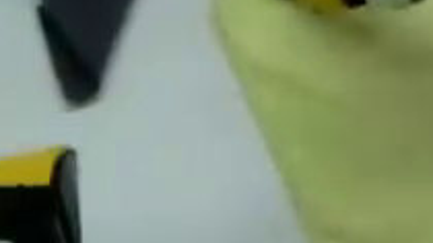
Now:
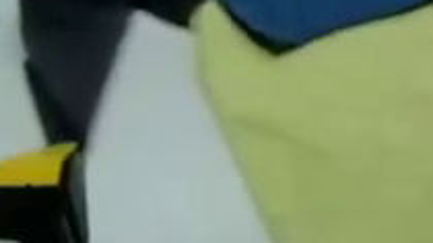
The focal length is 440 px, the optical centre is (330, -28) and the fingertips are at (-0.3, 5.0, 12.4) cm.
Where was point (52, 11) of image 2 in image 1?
out of view
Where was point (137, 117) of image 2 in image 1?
[153, 62]
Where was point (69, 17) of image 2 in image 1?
out of view
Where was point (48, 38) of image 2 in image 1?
out of view
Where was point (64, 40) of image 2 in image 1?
out of view
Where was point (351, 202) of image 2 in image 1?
[366, 155]
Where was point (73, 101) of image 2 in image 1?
[87, 46]
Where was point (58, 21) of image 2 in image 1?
out of view
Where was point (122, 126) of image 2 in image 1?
[139, 70]
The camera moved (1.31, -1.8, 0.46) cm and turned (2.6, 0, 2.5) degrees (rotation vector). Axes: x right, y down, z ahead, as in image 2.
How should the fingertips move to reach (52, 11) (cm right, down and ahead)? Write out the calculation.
Match in image 1: out of view, so can't triangulate
Depth by eye ≈ 28.4 cm
Right of the camera ≈ -21.0 cm
Down from the camera ≈ 2.9 cm
Offset = (right, down, depth) − fingertips = (-21.0, 2.9, 28.4) − (-0.3, 5.0, 12.4) = (-20.7, -2.1, 16.0) cm
If I closed now, would that point be between the fingertips? no
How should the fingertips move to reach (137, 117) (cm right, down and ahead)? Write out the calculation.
Match in image 1: (153, 62)
Lens distortion: too large to triangulate
Depth by eye ≈ 24.8 cm
Right of the camera ≈ -12.1 cm
Down from the camera ≈ 9.2 cm
Offset = (right, down, depth) − fingertips = (-12.1, 9.2, 24.8) − (-0.3, 5.0, 12.4) = (-11.8, 4.2, 12.4) cm
If I closed now, would that point be between the fingertips? no
